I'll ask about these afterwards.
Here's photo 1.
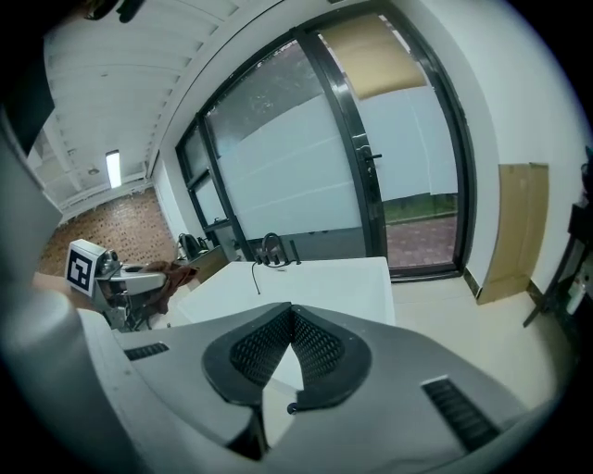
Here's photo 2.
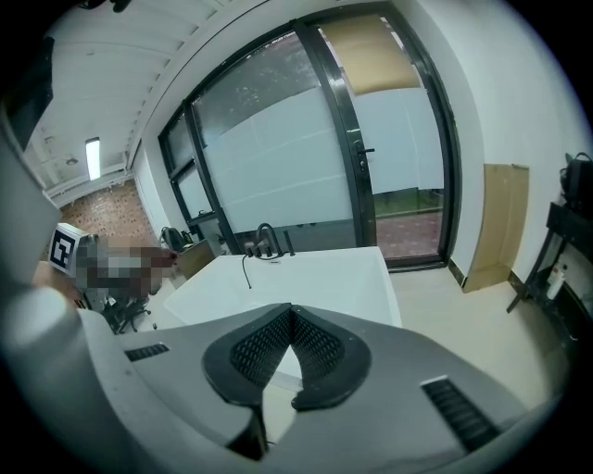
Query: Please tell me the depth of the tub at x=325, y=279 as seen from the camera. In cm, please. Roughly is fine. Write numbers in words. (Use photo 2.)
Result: Ninety centimetres
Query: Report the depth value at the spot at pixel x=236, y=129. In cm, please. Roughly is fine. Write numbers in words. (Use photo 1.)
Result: One hundred twenty-six centimetres
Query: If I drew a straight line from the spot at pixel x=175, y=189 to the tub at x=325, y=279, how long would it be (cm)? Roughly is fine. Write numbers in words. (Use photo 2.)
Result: Two hundred fifty-four centimetres
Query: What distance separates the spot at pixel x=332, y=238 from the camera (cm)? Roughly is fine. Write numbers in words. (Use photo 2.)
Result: One hundred thirty-four centimetres
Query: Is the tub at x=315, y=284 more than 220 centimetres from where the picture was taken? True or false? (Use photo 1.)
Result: False
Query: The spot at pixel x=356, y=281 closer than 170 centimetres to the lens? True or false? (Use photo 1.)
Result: True
